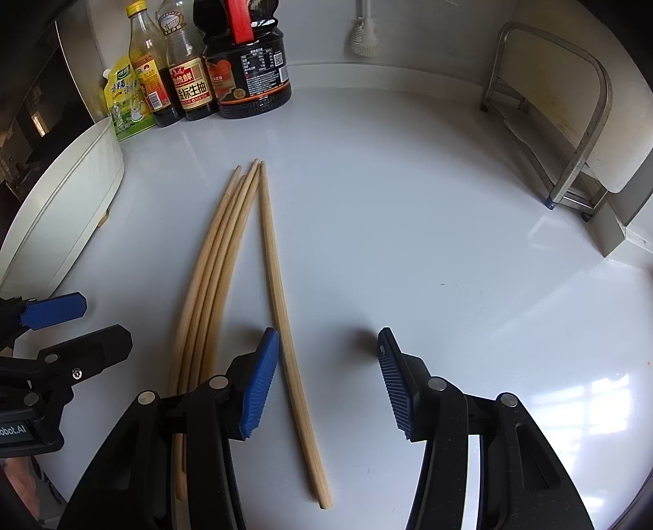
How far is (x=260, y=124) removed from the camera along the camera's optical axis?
241 mm

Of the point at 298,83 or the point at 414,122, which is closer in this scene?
the point at 414,122

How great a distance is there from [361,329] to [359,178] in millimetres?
118

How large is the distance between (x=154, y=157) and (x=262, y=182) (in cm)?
19.7

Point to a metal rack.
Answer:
[572, 135]

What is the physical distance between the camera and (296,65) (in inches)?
10.35

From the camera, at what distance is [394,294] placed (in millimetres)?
138

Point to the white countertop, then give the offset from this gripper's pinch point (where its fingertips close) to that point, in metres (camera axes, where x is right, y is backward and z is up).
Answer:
[407,245], offset (0.049, -0.023, 0.057)

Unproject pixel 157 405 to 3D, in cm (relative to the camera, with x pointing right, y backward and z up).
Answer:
(-5.6, -6.0, -4.2)

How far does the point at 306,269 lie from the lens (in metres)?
0.148

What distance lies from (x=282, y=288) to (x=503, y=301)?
138mm

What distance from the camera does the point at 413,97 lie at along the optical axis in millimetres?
271

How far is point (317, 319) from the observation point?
0.437ft

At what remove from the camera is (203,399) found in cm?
6.6

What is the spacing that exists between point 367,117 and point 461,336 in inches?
9.53

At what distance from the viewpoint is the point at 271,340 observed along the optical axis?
0.359 ft

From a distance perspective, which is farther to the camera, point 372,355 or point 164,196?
point 164,196

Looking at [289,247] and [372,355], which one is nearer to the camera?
[372,355]

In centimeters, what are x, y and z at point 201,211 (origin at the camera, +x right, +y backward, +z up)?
(-10.2, -17.9, 5.3)
